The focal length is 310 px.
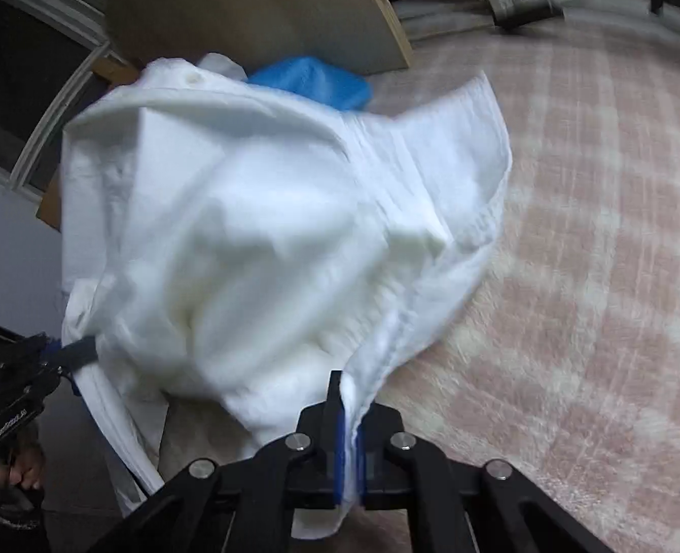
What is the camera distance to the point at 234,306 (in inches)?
4.89

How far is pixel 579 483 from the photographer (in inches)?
2.74

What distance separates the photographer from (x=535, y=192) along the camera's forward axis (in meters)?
0.132

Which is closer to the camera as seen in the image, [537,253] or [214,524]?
[214,524]

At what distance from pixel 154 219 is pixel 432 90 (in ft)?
0.722

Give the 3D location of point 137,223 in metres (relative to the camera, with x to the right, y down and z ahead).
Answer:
(-0.093, -0.026, 0.121)

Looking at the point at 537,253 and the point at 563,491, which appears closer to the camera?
the point at 563,491

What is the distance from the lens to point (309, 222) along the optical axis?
0.122m

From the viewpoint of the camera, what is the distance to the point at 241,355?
0.401 ft

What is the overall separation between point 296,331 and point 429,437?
0.071 metres

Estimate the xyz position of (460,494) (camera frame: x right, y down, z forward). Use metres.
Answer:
(0.029, 0.053, 0.058)

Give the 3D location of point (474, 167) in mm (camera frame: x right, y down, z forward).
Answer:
(71, -59, 148)

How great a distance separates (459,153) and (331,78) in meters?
0.161

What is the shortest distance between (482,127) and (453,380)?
14.2cm

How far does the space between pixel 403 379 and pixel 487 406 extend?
40mm

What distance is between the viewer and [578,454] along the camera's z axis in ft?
0.248

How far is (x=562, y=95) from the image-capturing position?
14.2cm

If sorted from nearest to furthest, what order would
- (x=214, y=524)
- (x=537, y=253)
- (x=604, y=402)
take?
(x=214, y=524) < (x=604, y=402) < (x=537, y=253)

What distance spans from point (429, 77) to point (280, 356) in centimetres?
24.8

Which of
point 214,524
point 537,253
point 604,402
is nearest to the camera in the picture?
point 214,524

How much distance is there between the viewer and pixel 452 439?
10.8 centimetres

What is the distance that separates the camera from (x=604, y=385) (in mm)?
81

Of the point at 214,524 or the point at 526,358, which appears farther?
the point at 526,358
